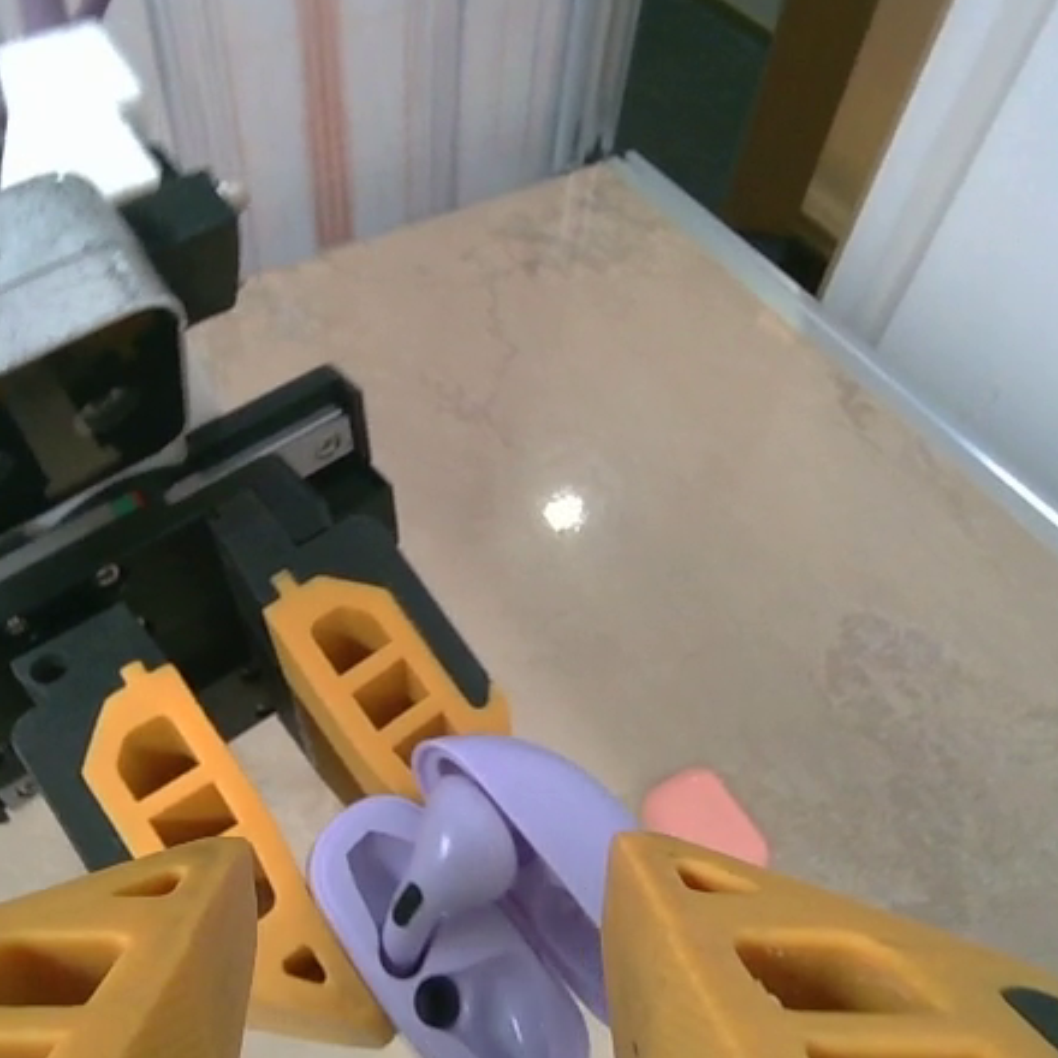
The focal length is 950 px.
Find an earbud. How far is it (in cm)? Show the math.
Position in the image: (465, 862)
Endpoints: (407, 868), (496, 898)
Apparent size = sqrt((496 - 407)^2 + (898 - 868)^2) = 94 px
True size: about 1.2 cm
Depth = focal length * true size / apparent size = 950 * 1.2 / 94 = 12.1 cm
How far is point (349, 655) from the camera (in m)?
0.161
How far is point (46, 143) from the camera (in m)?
0.128
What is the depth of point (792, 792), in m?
0.485
